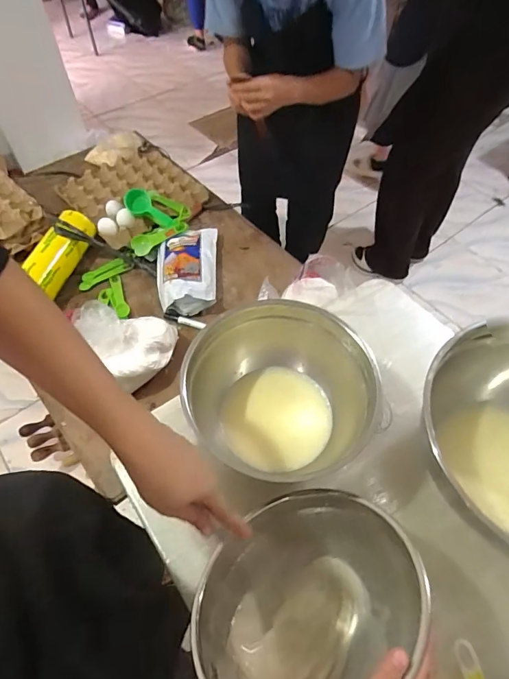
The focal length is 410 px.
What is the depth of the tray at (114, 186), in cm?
107.1
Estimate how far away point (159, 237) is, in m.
0.94
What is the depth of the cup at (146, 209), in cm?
96.8
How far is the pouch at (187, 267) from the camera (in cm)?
91.2
